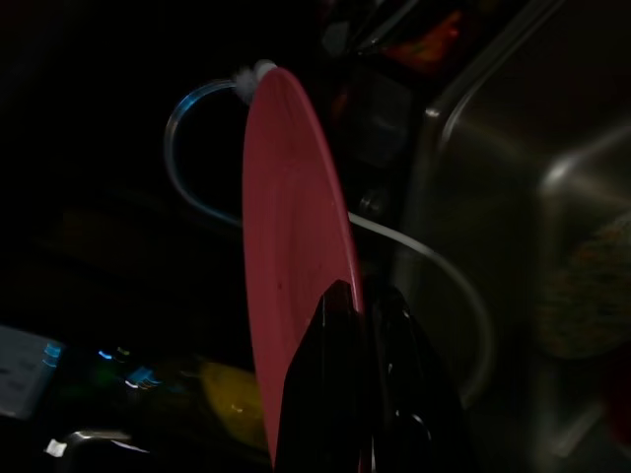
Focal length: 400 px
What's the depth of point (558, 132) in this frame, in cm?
51.4 cm
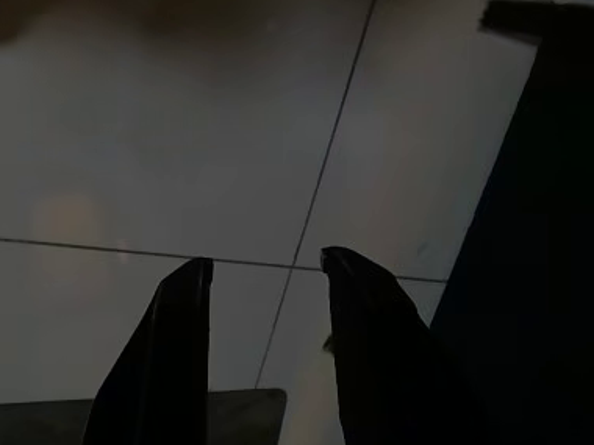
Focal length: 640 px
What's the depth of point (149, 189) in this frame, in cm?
62.3 cm
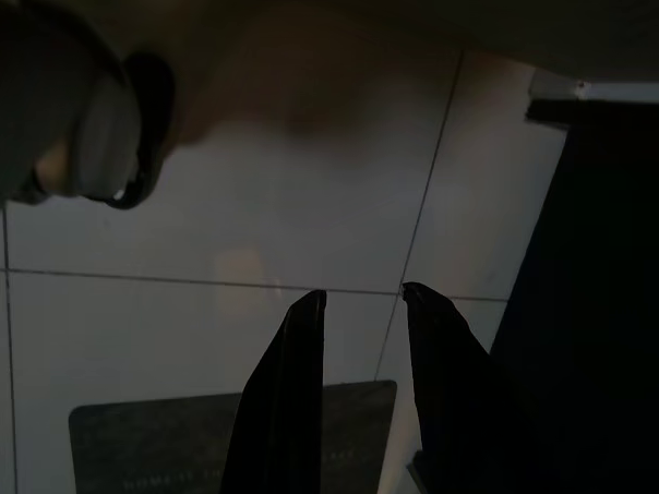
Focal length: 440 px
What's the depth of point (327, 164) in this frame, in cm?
59.9 cm
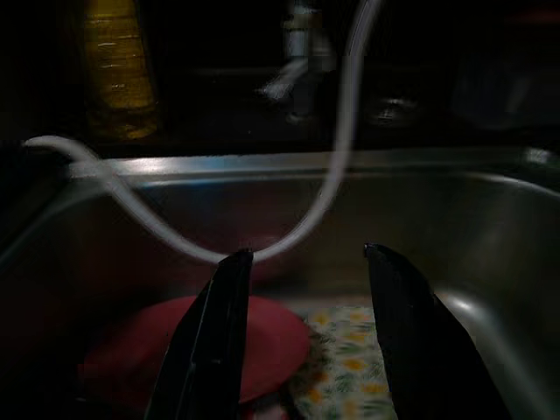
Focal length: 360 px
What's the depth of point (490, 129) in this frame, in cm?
40.8 cm
